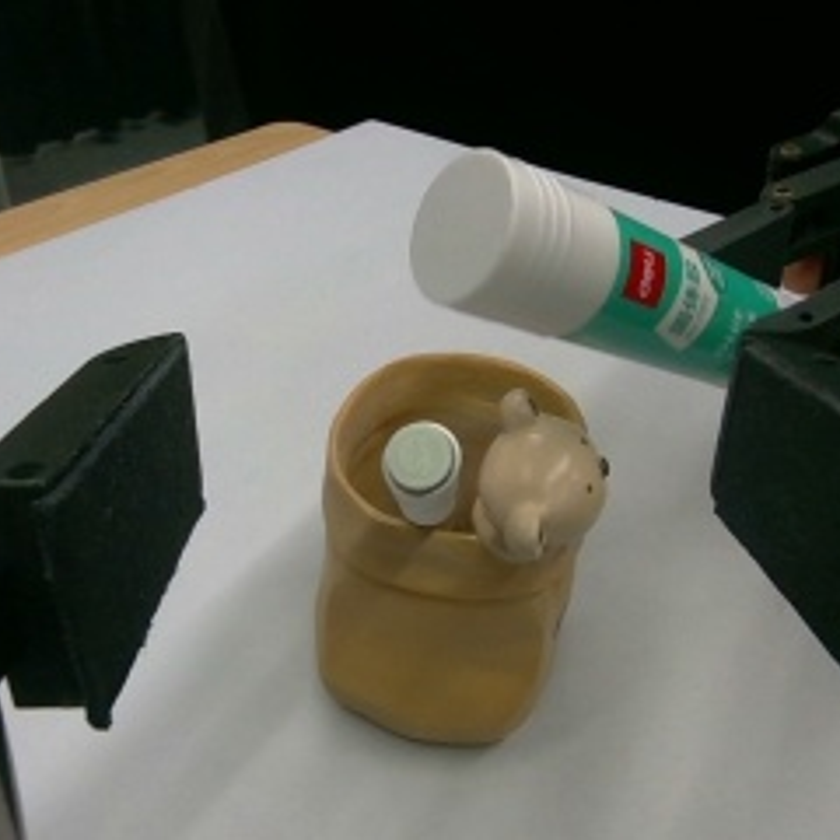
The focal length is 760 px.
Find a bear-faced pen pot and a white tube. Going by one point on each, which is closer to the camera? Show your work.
Bear-faced pen pot: pixel (446, 579), depth: about 17.2 cm
White tube: pixel (421, 470), depth: about 11.7 cm
Comparison: 11.7 < 17.2
Answer: white tube
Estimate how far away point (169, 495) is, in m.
0.098
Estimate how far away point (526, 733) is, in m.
0.215
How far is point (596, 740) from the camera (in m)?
0.215
